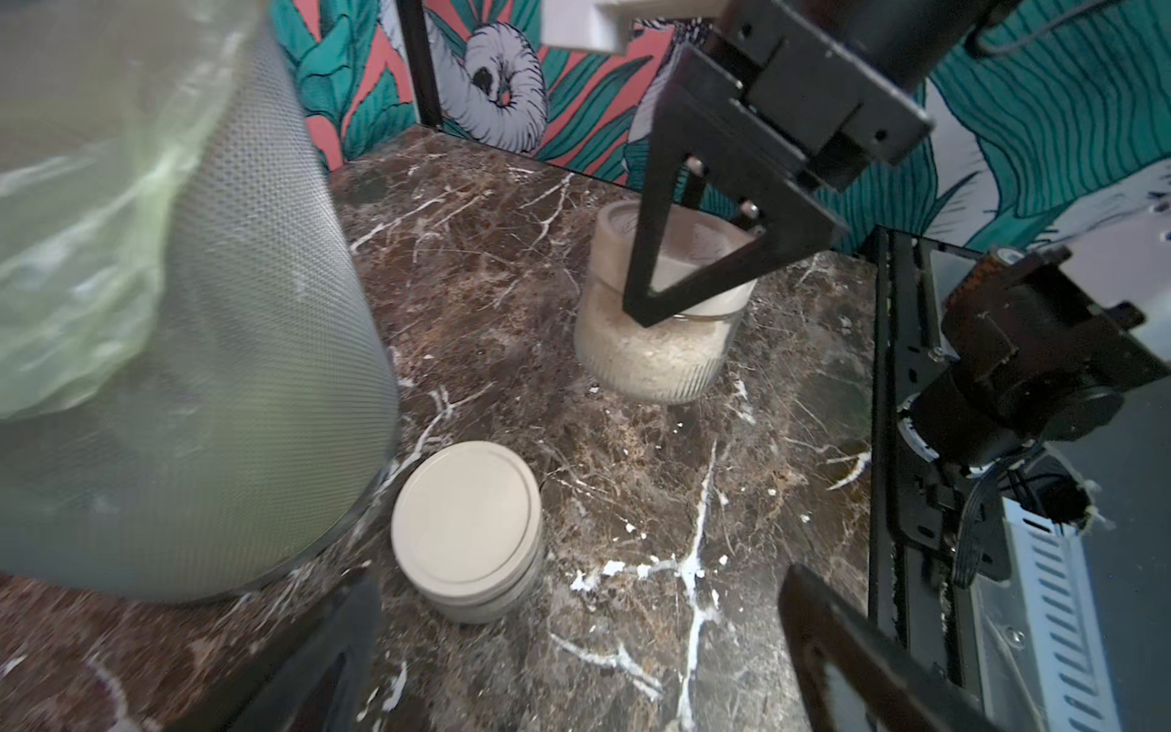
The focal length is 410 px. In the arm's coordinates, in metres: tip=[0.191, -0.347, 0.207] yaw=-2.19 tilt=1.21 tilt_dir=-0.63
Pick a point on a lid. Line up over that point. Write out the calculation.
Lid: at (465, 522)
Spot straight below the gripper: (565, 689)
Gap right in the image: about -0.055 m
Gap up in the image: about 0.059 m
Image right, in the arm's axes = (cos(yaw), sin(yaw)) = (cos(-2.19), sin(-2.19)) = (-0.580, -0.814)
Image up, in the arm's axes = (-sin(yaw), cos(yaw)) = (0.814, -0.580)
Move = gap right * image right + gap up * image up = -0.055 * (-0.580, -0.814) + 0.059 * (0.814, -0.580) = (0.080, 0.011) m
Goal = tip + move = (0.191, -0.347) + (0.080, 0.011) = (0.271, -0.336) m
Distance to move = sqrt(0.080^2 + 0.011^2) = 0.081 m
Lined up already (within 0.02 m)? 0.081 >= 0.02, so no
